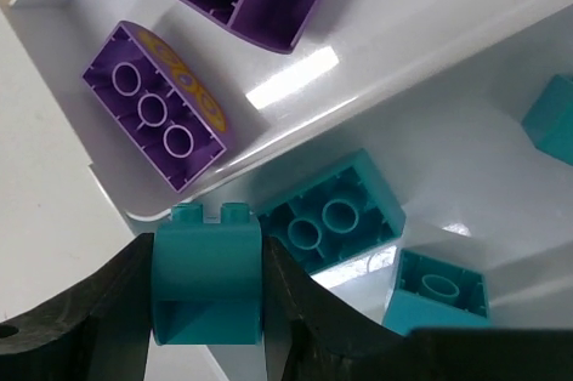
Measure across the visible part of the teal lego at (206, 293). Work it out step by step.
True span ≈ 3.4 cm
Edges: (206, 222), (206, 343)
Span in the image = 343 - 222 = 121 px
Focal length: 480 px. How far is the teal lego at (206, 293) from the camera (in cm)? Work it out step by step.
Distance from the camera = focal length × true span / span in the image = 480 × 3.4 / 121 = 13.5 cm
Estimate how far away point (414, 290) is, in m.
0.170
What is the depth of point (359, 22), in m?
0.167
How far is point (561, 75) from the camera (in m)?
0.148
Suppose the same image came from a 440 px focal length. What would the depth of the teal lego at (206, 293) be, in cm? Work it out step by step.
Distance from the camera = focal length × true span / span in the image = 440 × 3.4 / 121 = 12.4 cm
